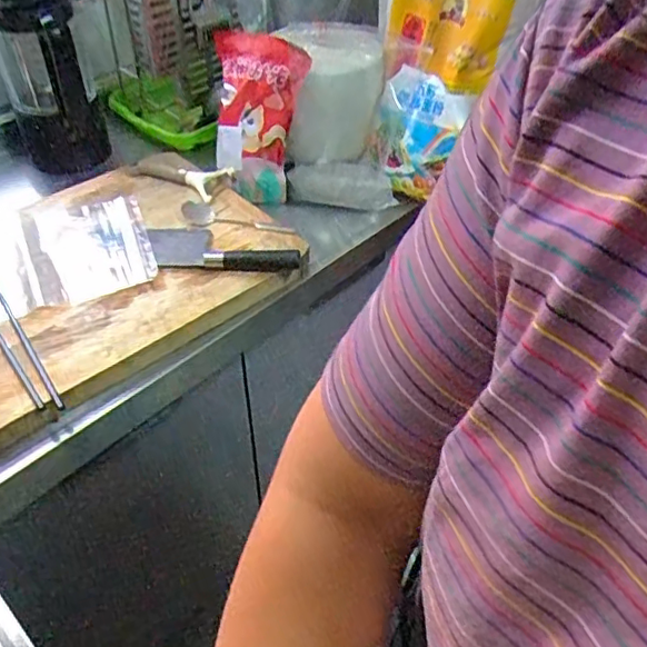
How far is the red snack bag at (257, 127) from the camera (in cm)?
91.0
